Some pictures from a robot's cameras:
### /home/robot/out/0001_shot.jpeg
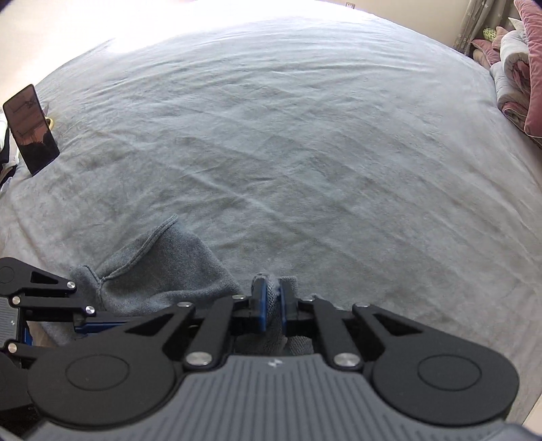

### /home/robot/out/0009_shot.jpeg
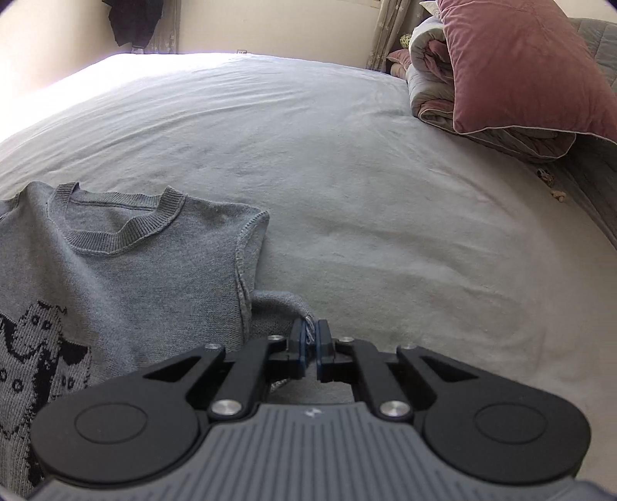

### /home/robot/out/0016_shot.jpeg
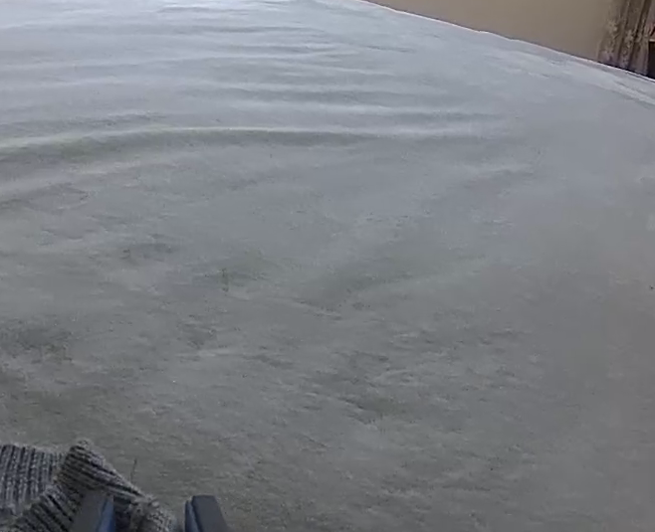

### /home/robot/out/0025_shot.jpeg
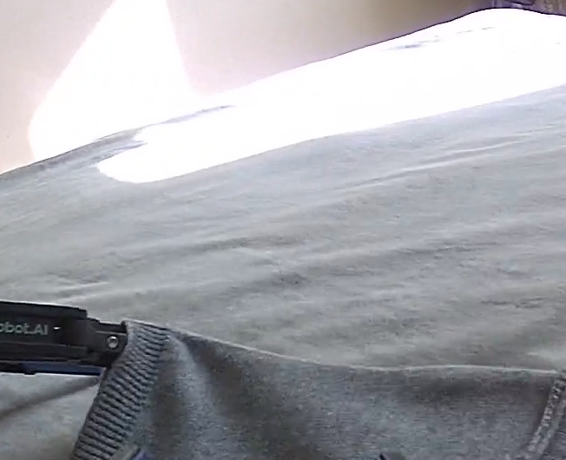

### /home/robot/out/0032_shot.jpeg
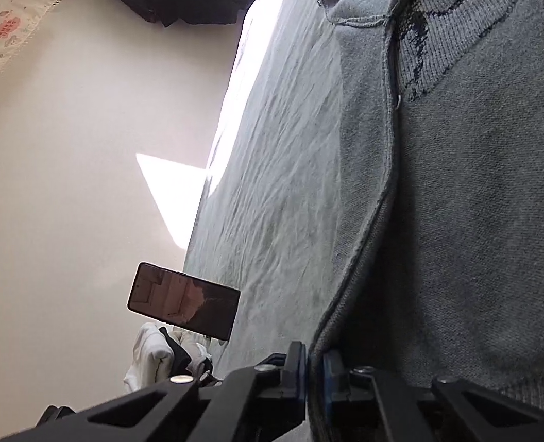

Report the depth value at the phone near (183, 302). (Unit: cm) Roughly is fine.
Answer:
53
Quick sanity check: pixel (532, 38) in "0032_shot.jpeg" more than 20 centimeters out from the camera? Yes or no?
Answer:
No
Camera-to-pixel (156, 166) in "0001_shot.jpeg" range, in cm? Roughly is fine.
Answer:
30
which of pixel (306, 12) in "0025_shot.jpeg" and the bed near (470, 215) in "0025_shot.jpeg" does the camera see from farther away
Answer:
pixel (306, 12) in "0025_shot.jpeg"
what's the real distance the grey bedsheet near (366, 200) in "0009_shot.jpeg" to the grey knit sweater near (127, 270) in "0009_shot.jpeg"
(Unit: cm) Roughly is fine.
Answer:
25
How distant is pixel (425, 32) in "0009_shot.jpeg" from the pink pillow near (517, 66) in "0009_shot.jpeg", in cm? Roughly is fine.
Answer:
27
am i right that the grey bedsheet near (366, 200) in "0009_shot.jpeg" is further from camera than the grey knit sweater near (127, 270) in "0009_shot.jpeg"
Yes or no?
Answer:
Yes
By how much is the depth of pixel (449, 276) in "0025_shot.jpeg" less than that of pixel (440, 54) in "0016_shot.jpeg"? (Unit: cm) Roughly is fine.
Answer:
45
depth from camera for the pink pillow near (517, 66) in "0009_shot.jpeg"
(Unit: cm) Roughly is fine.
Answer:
33
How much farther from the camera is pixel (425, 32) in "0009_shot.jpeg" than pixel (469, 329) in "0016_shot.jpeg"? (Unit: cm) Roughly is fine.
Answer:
22
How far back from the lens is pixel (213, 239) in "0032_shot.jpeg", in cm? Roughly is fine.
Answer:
83
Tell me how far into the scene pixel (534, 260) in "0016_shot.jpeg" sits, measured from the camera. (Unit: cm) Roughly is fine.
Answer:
33
